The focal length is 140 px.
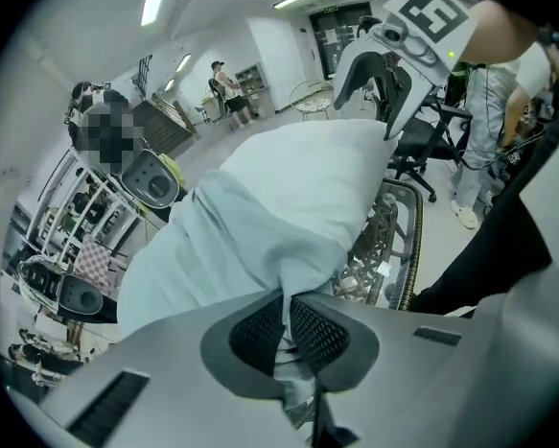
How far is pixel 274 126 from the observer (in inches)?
98.32

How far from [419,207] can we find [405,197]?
5.1 cm

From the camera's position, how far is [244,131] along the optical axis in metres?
2.793

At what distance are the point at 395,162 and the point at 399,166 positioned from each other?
0.057m

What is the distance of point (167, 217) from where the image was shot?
1.175 m

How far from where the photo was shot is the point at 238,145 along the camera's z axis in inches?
96.32

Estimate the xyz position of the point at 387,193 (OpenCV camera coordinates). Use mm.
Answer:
(271, -76, 302)

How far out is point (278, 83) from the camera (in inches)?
99.39

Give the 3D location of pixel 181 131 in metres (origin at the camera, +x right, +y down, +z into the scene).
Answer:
(-3.424, -3.138, 3.931)

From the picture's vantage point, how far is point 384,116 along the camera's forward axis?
2.298 ft

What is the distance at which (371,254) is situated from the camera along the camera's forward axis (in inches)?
9.65

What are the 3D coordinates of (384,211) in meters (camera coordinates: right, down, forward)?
(0.240, -0.027, 0.285)

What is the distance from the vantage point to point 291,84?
272.9 cm

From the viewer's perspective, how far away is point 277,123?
8.365ft

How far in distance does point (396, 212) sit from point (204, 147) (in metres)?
3.849
